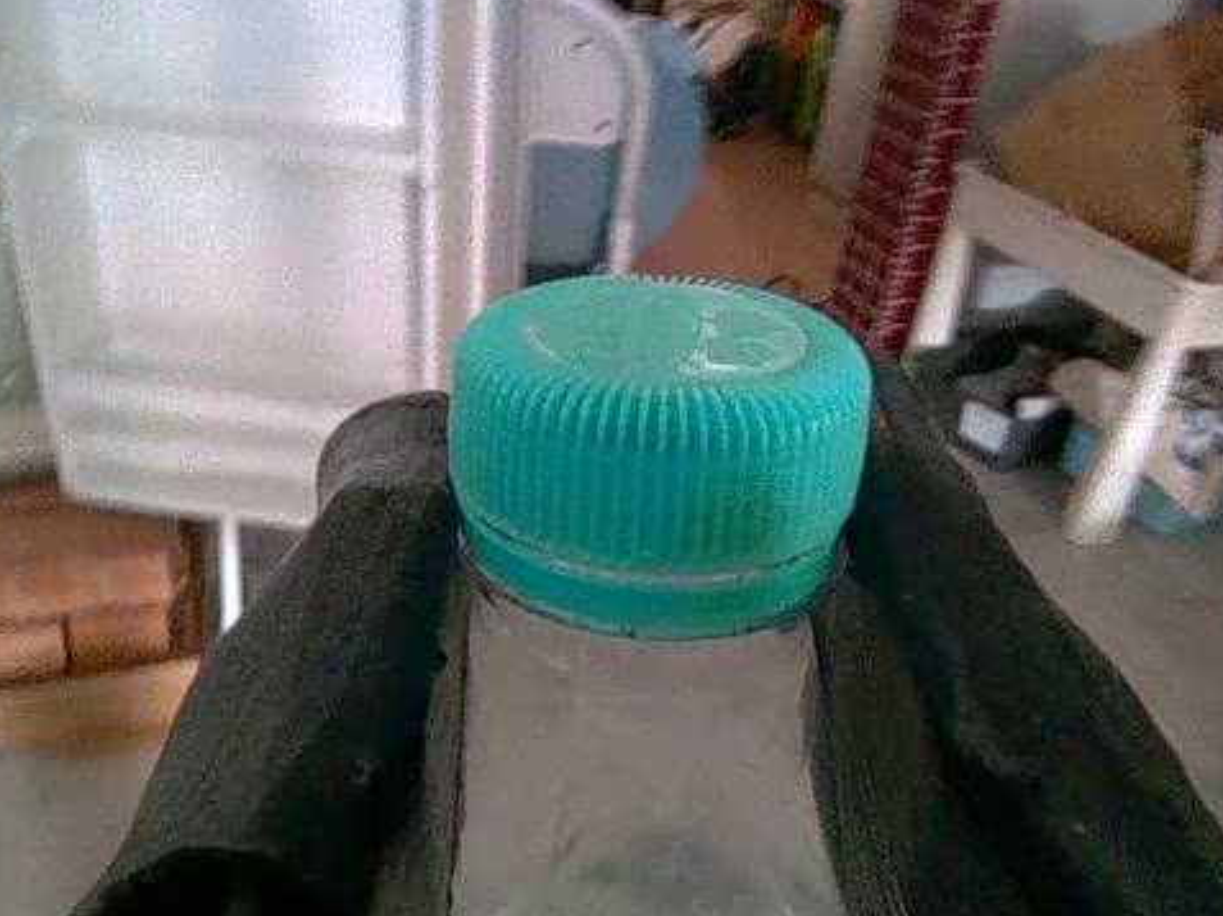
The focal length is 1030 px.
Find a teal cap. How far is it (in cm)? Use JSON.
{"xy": [660, 434], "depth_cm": 6.4}
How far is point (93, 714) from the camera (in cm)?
97.1
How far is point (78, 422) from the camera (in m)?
0.850
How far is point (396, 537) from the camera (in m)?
0.068
